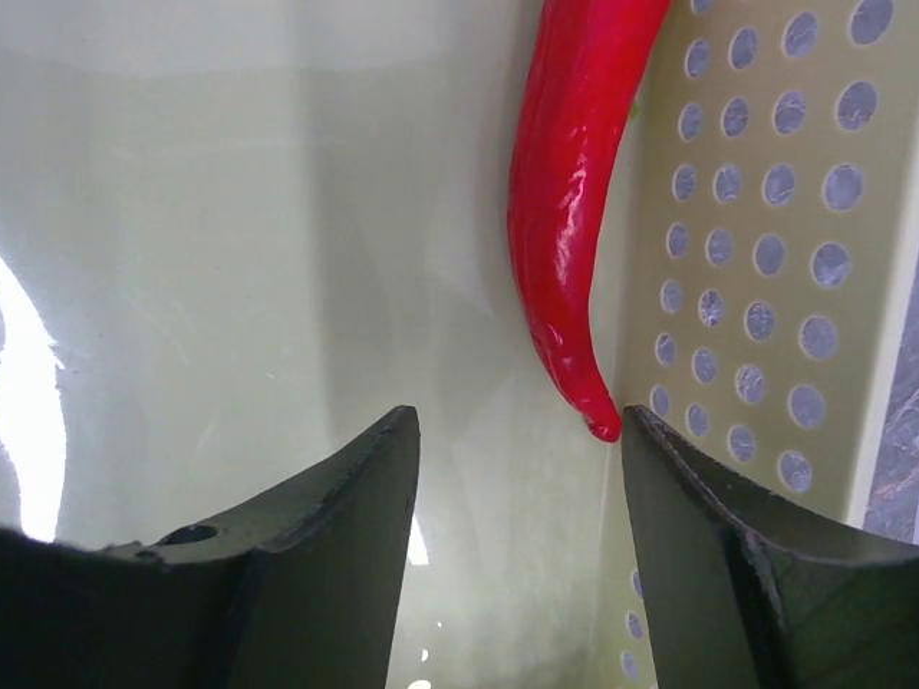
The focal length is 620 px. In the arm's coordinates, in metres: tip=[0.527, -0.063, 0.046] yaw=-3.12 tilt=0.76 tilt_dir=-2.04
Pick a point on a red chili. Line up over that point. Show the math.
Red chili: at (595, 32)
Going straight down, the gripper lands at: (480, 386)
Error right in the image ≈ 0.016 m
Error up in the image ≈ 0.086 m
Image right, in the arm's axes = (cos(yaw), sin(yaw)) = (cos(-3.12), sin(-3.12)) = (-1.000, -0.022)
Image up, in the arm's axes = (-sin(yaw), cos(yaw)) = (0.022, -1.000)
Move = error right × image right + error up × image up = 0.016 × (-1.000, -0.022) + 0.086 × (0.022, -1.000) = (-0.014, -0.086) m
New position = tip + move = (0.527, -0.063) + (-0.014, -0.086) = (0.513, -0.149) m
Distance to move = √((-0.014)² + (-0.086)²) = 0.087 m
Lined up to begin with (within 0.02 m)? 0.087 ≥ 0.02, so no
